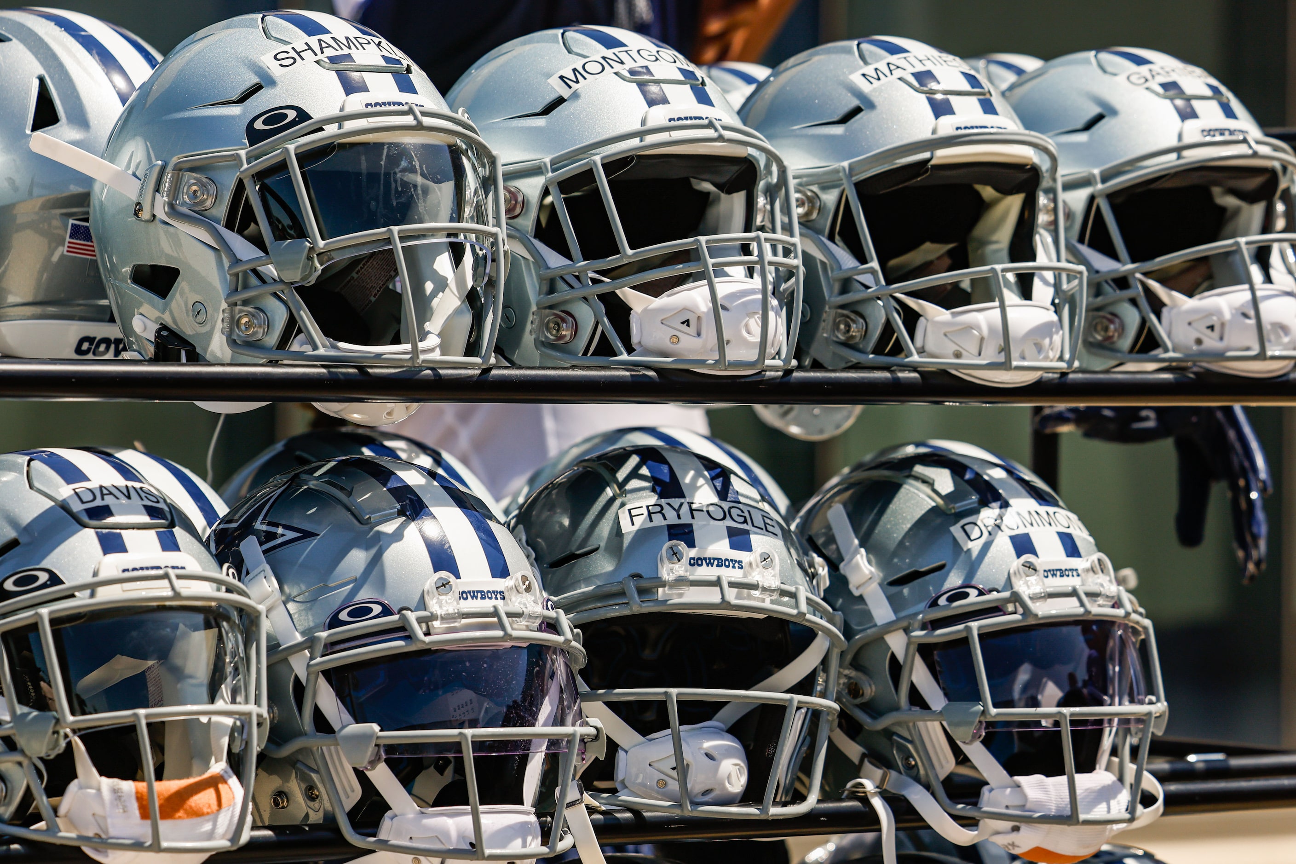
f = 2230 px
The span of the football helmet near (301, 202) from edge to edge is 0.24 m.
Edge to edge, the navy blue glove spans 0.13 m.
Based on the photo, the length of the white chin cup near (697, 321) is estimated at 0.11 m.
